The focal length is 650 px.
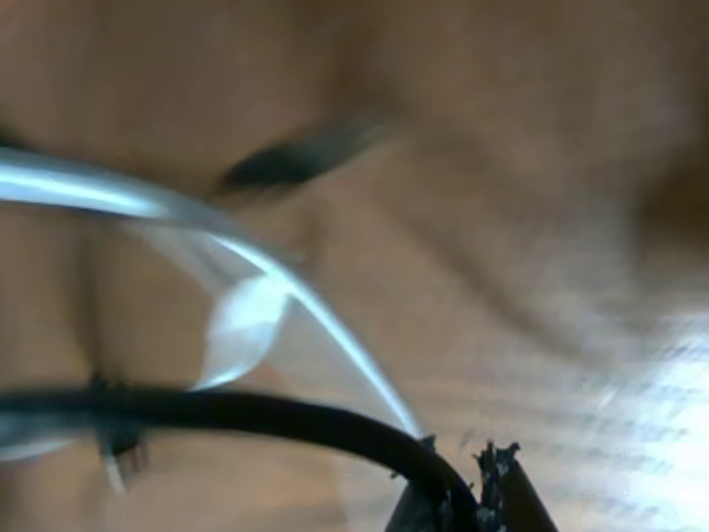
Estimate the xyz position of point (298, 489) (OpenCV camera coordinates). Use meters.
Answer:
(-0.017, 0.073, 0.213)

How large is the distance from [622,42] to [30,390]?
30.9 centimetres

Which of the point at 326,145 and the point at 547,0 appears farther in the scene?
the point at 326,145

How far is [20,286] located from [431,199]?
0.23 meters

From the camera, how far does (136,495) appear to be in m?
0.29

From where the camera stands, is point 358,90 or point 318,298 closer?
point 358,90

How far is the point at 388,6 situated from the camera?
0.498ft

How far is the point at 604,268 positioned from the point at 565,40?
0.154 feet

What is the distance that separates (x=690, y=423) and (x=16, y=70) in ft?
0.88

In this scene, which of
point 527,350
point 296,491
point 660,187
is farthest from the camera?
point 296,491

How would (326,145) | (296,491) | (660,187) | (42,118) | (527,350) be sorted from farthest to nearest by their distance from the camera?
(42,118), (296,491), (326,145), (527,350), (660,187)

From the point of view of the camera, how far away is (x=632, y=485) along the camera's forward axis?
0.442 ft

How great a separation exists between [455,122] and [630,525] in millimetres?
100

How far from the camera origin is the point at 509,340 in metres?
0.15

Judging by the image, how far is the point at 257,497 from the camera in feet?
0.75

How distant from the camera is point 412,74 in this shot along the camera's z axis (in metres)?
0.15

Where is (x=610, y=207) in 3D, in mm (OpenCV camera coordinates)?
(52, -12, 126)

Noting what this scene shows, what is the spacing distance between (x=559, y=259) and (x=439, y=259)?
31mm

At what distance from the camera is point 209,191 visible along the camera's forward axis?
20.9cm

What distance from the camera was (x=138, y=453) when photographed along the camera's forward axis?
0.28 meters

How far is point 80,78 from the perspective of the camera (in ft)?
0.79

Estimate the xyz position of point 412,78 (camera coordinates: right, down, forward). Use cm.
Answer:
(1.4, -4.4, 15.1)
